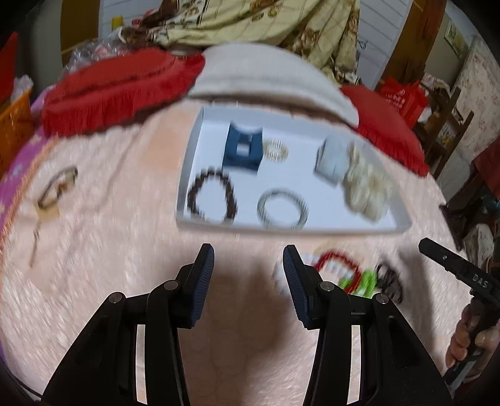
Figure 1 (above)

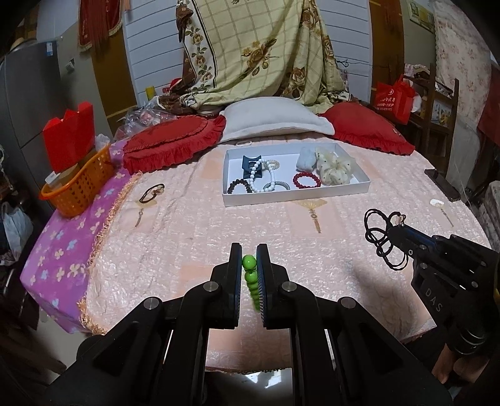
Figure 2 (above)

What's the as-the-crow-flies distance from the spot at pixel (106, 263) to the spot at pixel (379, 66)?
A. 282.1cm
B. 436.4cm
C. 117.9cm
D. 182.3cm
D.

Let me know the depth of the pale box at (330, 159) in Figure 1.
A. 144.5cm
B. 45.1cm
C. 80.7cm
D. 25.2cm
D.

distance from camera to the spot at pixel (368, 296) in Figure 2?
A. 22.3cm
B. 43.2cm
A.

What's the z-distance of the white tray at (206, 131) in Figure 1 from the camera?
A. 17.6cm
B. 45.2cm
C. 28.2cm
C.

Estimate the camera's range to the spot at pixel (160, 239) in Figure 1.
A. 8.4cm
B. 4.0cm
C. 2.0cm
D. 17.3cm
D.

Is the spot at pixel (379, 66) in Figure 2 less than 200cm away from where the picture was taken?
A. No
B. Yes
B.

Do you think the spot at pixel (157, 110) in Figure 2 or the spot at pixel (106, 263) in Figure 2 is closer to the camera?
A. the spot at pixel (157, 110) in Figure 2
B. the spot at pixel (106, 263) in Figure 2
B.

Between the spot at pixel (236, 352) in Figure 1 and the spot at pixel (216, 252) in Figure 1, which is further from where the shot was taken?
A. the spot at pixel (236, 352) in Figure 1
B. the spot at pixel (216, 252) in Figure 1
B.

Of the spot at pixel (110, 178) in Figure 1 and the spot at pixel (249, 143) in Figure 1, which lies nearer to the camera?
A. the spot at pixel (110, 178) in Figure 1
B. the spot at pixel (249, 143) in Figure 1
A.

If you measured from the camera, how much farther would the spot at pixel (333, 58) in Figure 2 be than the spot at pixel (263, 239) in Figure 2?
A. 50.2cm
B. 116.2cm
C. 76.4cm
A.

